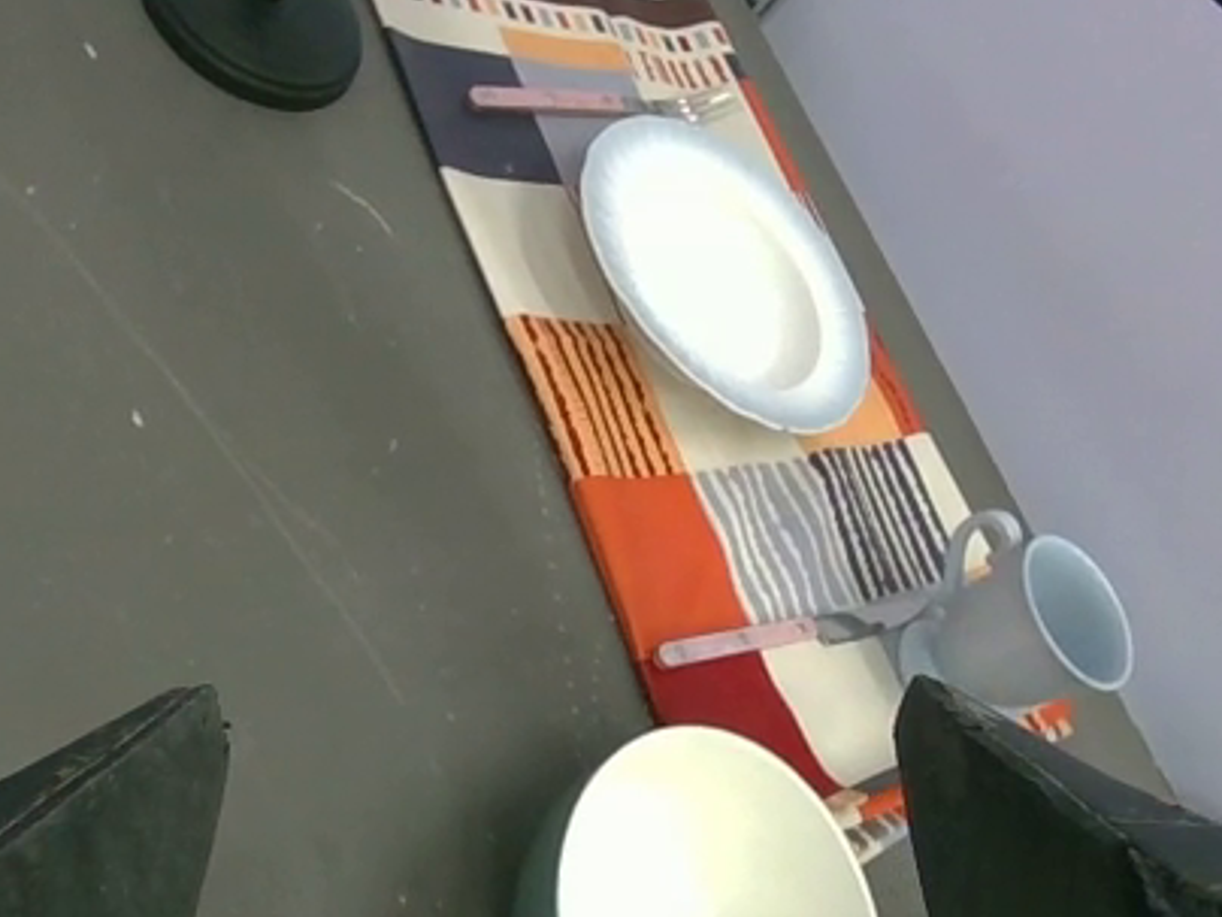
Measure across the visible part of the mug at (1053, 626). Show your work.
Actual span ~ 10.8 cm
Opposite edges: (935, 587), (1133, 653)
Span in pixels = sqrt((1133 - 935)**2 + (653 - 587)**2) = 209 px
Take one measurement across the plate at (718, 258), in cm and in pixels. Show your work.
Actual span ~ 20.8 cm
Opposite edges: (596, 142), (857, 403)
Span in pixels = sqrt((857 - 596)**2 + (403 - 142)**2) = 369 px
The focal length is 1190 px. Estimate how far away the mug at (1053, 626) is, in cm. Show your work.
Depth = focal length * actual span / span in pixels = 1190 * 10.8 / 209 = 61.5 cm
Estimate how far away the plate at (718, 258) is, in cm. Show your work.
Depth = focal length * actual span / span in pixels = 1190 * 20.8 / 369 = 67.1 cm
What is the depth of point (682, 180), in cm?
69.5
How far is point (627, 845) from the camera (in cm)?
48.3
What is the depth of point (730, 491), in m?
0.640
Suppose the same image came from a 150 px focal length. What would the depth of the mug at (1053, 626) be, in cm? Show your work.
Depth = focal length * actual span / span in pixels = 150 * 10.8 / 209 = 7.8 cm
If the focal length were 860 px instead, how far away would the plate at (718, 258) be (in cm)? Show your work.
Depth = focal length * actual span / span in pixels = 860 * 20.8 / 369 = 48.5 cm
